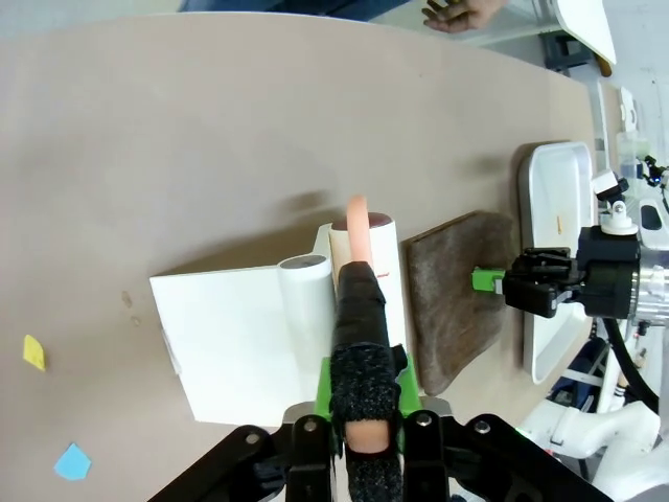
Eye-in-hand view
What is the Euclidean distance between the surface at column 279, row 73 and the white wedge-shaped holder near column 230, row 335? Use cm.
around 17.7 cm
Distance, the surface at column 20, row 238 to the surface at column 175, row 294? Use cm.
around 10.0 cm
Which is the more distant of the surface at column 175, row 294 and the surface at column 322, row 155?
the surface at column 322, row 155
